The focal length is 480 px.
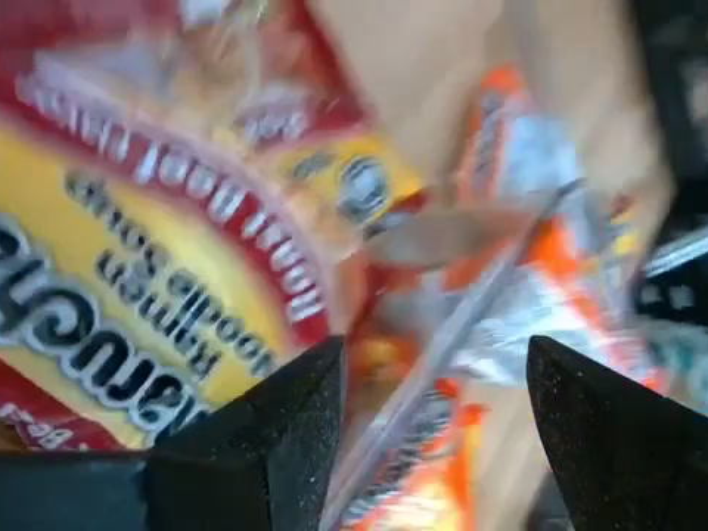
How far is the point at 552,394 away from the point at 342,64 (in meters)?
0.158

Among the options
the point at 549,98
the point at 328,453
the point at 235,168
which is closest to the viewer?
the point at 328,453

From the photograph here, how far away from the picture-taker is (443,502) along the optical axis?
0.596ft

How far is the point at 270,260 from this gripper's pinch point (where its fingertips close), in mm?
51

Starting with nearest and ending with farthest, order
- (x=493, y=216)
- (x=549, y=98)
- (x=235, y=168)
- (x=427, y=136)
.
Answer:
(x=235, y=168) → (x=493, y=216) → (x=427, y=136) → (x=549, y=98)

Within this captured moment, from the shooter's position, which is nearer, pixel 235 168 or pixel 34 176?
pixel 34 176

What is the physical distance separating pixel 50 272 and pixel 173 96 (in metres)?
0.053

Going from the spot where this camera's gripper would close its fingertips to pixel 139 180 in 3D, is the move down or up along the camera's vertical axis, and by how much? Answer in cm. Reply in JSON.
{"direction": "up", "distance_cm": 4.0}

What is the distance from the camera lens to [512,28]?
33.0 cm

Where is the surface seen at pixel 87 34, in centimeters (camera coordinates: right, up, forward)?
(-6.3, 5.5, 11.9)

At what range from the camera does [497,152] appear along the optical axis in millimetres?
283

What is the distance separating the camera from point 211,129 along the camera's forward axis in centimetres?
12.8

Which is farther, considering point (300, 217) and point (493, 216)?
point (493, 216)

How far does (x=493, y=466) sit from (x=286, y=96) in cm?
31.5

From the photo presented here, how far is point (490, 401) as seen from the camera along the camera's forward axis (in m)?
0.351

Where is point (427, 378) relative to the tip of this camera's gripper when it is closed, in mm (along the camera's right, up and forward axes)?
(5, -17, 46)

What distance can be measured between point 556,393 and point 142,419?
8.8 cm

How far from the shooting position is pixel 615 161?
44.5cm

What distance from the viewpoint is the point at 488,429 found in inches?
13.89

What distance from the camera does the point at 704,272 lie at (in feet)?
1.956

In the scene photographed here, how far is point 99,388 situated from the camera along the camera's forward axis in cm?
10.4

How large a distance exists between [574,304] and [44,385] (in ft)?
0.616

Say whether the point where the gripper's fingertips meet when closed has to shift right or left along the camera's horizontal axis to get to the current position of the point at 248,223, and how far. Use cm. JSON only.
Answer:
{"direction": "left", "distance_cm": 4.6}

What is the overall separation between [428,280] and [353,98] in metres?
0.082

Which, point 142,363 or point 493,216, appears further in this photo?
point 493,216

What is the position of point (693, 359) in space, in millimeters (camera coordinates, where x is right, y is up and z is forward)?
(1496, -412, 1971)

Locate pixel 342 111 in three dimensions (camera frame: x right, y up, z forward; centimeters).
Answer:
(-0.4, 6.0, 18.8)
